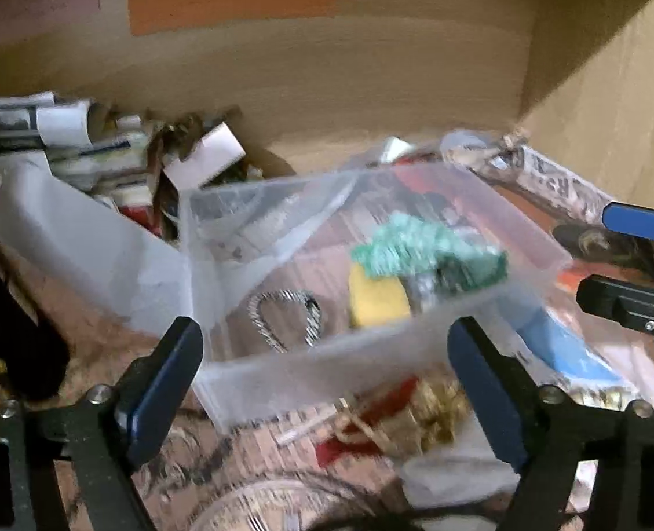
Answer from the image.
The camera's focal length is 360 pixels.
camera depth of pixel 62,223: 20.4 cm
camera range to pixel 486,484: 14.5 cm
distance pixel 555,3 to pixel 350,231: 43.0 cm
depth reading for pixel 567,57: 33.5 cm
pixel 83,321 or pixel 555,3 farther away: pixel 555,3
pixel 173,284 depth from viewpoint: 28.2 cm
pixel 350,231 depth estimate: 34.6 cm
